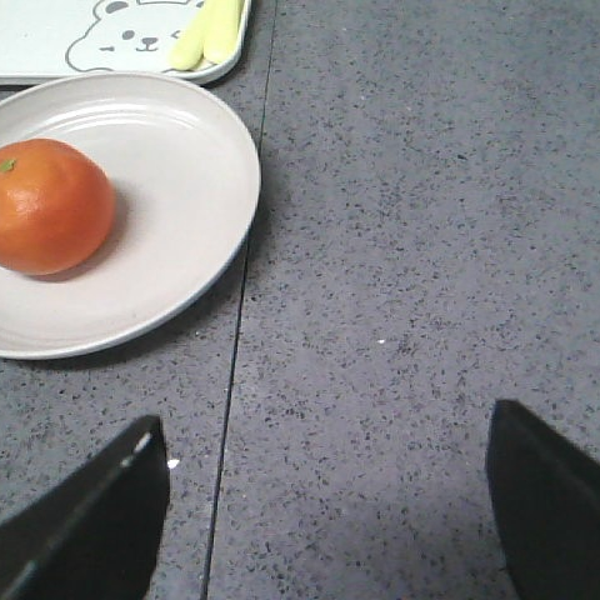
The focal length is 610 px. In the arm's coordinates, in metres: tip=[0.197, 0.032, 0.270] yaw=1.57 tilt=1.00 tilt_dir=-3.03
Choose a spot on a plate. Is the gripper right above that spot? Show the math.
Plate: at (174, 150)
Where the gripper would land: (403, 595)
Error right in the picture ≈ -0.116 m
Error up in the picture ≈ 0.252 m
Picture right, in the arm's axes = (cos(yaw), sin(yaw)) = (cos(1.57), sin(1.57)) = (0.001, 1.000)
Picture up, in the arm's axes = (-sin(yaw), cos(yaw)) = (-1.000, 0.001)
Move = error right × picture right + error up × picture up = -0.116 × (0.001, 1.000) + 0.252 × (-1.000, 0.001) = (-0.252, -0.116) m
Goal = tip + move = (0.197, 0.032) + (-0.252, -0.116) = (-0.055, -0.084) m
Length of the move = √((-0.252)² + (-0.116)²) = 0.277 m
Lined up (within 0.02 m)? 0.277 ≥ 0.02, so no
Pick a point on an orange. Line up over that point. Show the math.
Orange: at (39, 200)
Where the gripper would land: (403, 595)
Error right in the picture ≈ -0.154 m
Error up in the picture ≈ 0.170 m
Picture right, in the arm's axes = (cos(yaw), sin(yaw)) = (cos(1.57), sin(1.57)) = (0.001, 1.000)
Picture up, in the arm's axes = (-sin(yaw), cos(yaw)) = (-1.000, 0.001)
Move = error right × picture right + error up × picture up = -0.154 × (0.001, 1.000) + 0.170 × (-1.000, 0.001) = (-0.170, -0.154) m
Goal = tip + move = (0.197, 0.032) + (-0.170, -0.154) = (0.027, -0.122) m
Length of the move = √((-0.170)² + (-0.154)²) = 0.229 m
Lined up before moving (within 0.02 m)? 0.229 ≥ 0.02, so no
